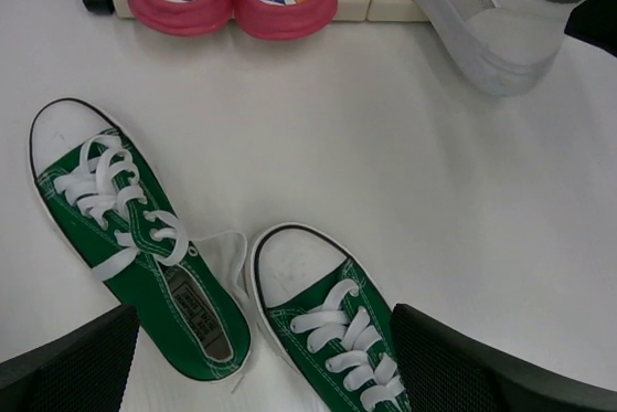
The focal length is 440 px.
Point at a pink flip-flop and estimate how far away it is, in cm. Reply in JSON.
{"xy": [270, 17], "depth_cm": 33.2}
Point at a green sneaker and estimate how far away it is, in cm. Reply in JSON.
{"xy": [99, 190], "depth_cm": 29.6}
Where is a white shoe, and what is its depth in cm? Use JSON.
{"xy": [501, 38], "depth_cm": 32.0}
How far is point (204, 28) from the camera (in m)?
0.340
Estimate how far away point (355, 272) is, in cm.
32.0
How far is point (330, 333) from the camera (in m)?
0.286
